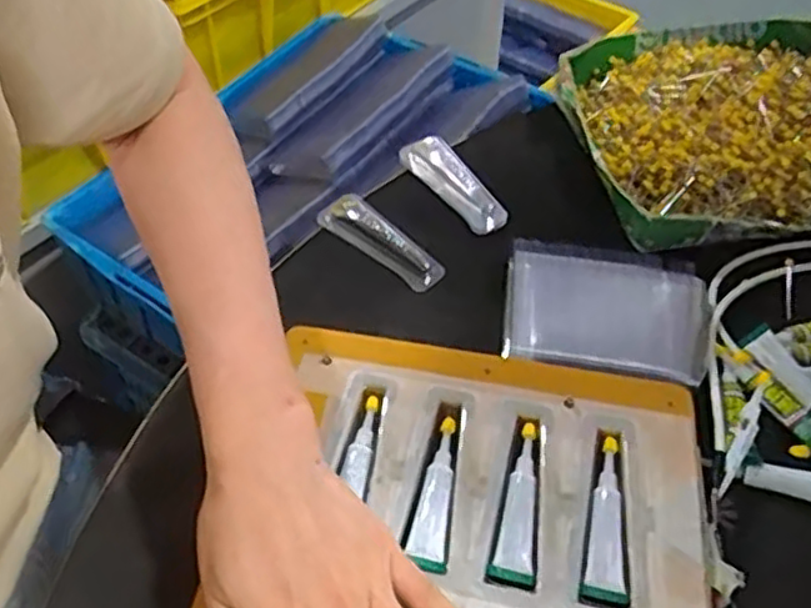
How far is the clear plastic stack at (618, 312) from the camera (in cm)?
48.6
